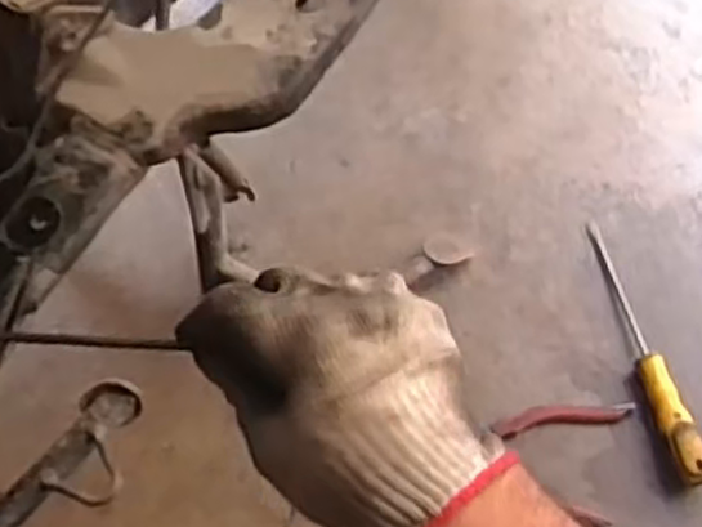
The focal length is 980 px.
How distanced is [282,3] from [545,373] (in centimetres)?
47.5

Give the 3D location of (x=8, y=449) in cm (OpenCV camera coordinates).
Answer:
(-29.6, 16.4, 87.6)

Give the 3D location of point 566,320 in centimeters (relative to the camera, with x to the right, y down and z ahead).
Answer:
(19.4, 5.1, 86.2)

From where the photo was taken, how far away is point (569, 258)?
884 millimetres

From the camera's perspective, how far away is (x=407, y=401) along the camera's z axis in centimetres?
36.7

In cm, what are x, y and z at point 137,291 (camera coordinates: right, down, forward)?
(-19.0, 2.8, 90.4)

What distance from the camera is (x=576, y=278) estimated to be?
0.88 meters

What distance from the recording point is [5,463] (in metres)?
0.87

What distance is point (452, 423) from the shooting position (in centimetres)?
37.5

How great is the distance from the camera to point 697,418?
81.3cm

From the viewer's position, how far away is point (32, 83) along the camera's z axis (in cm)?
45.5

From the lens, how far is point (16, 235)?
0.44 metres

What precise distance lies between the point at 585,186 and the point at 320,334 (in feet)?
2.01

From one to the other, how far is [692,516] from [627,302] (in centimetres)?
19.6

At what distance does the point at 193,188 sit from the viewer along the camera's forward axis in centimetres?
76.5

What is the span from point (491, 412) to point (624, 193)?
0.25 meters
